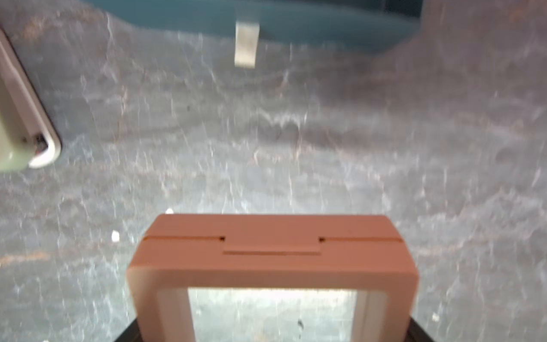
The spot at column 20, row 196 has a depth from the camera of 23.4 cm.
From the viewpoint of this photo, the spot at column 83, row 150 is 22.5 cm away.
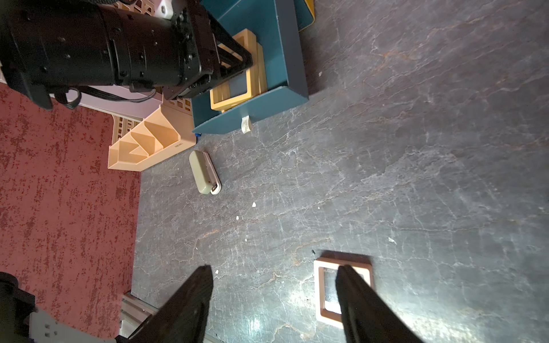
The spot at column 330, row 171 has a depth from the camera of 28.6 cm.
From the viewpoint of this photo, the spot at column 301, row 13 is 31.1 cm away.
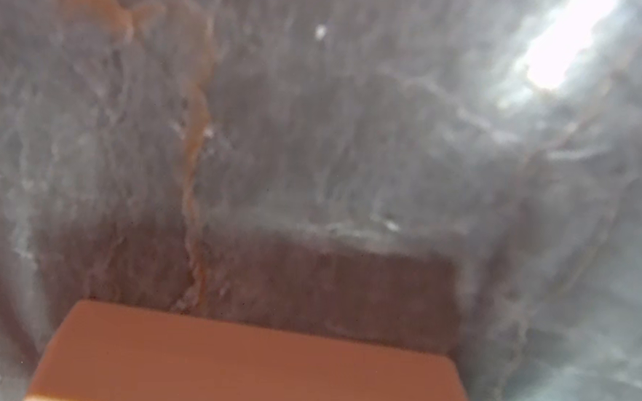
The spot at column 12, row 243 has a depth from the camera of 7.9 cm.
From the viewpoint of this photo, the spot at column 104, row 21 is 6.1 cm away.
